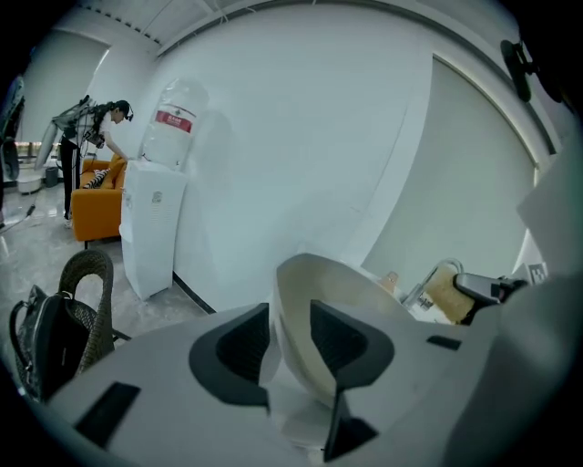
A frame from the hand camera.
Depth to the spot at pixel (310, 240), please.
~0.537 metres
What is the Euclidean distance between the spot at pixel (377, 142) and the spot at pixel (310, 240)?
~0.466 metres
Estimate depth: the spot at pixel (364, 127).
~0.420 metres
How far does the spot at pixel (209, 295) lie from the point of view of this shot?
~0.755 metres
